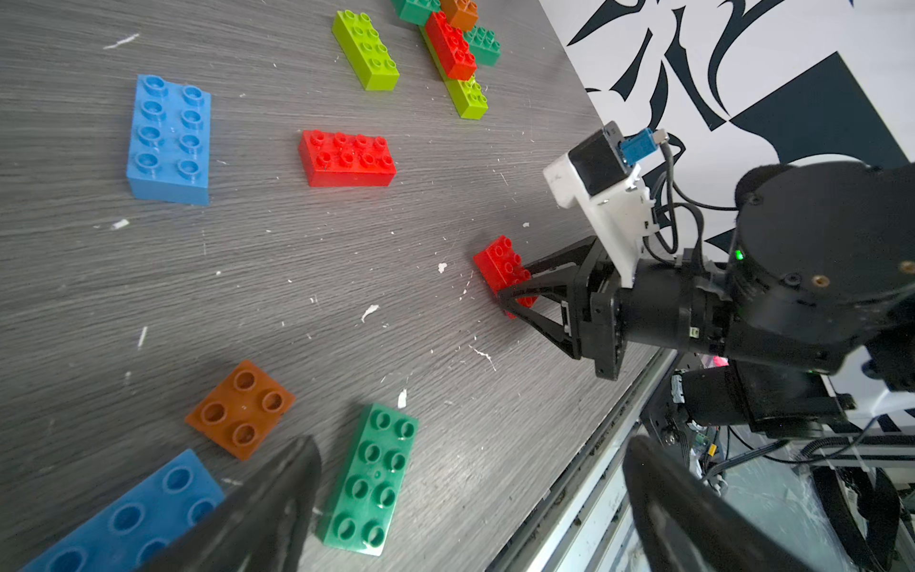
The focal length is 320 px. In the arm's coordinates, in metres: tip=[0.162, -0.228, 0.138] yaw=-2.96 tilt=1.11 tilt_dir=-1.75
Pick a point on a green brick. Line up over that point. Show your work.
Green brick: pixel (369, 477)
Spot straight below the gripper: (352, 463)
Error right in the picture: about 0.010 m
Error up in the picture: about -0.006 m
Picture right, in the arm's axes = (cos(yaw), sin(yaw)) = (cos(-2.96), sin(-2.96)) = (-0.984, -0.181)
Picture up, in the arm's axes = (-sin(yaw), cos(yaw)) = (0.181, -0.984)
Move = error right * picture right + error up * picture up = 0.010 * (-0.984, -0.181) + (-0.006) * (0.181, -0.984) = (-0.011, 0.004) m
Target = tip + move = (0.162, -0.228) + (-0.011, 0.004) = (0.151, -0.224) m
Length of the move = sqrt((-0.011)^2 + 0.004^2) = 0.012 m
Lined up before the move (within 0.02 m)? 0.012 < 0.02, so yes
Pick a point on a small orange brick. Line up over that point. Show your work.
Small orange brick: pixel (241, 409)
Spot straight below the gripper: (352, 463)
Error right in the picture: about -0.056 m
Error up in the picture: about 0.020 m
Picture right, in the arm's axes = (cos(yaw), sin(yaw)) = (cos(-2.96), sin(-2.96)) = (-0.984, -0.181)
Picture up, in the arm's axes = (-sin(yaw), cos(yaw)) = (0.181, -0.984)
Move = error right * picture right + error up * picture up = -0.056 * (-0.984, -0.181) + 0.020 * (0.181, -0.984) = (0.059, -0.010) m
Target = tip + move = (0.162, -0.228) + (0.059, -0.010) = (0.221, -0.238) m
Length of the move = sqrt(0.059^2 + (-0.010)^2) = 0.060 m
Lined up before the move (within 0.02 m)? 0.060 >= 0.02, so no
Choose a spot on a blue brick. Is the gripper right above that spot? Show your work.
Blue brick: pixel (129, 515)
Spot straight below the gripper: (352, 463)
Error right in the picture: about -0.081 m
Error up in the picture: about -0.017 m
Picture right, in the arm's axes = (cos(yaw), sin(yaw)) = (cos(-2.96), sin(-2.96)) = (-0.984, -0.181)
Picture up, in the arm's axes = (-sin(yaw), cos(yaw)) = (0.181, -0.984)
Move = error right * picture right + error up * picture up = -0.081 * (-0.984, -0.181) + (-0.017) * (0.181, -0.984) = (0.077, 0.031) m
Target = tip + move = (0.162, -0.228) + (0.077, 0.031) = (0.239, -0.197) m
Length of the move = sqrt(0.077^2 + 0.031^2) = 0.083 m
Lined up (within 0.02 m)? 0.083 >= 0.02, so no
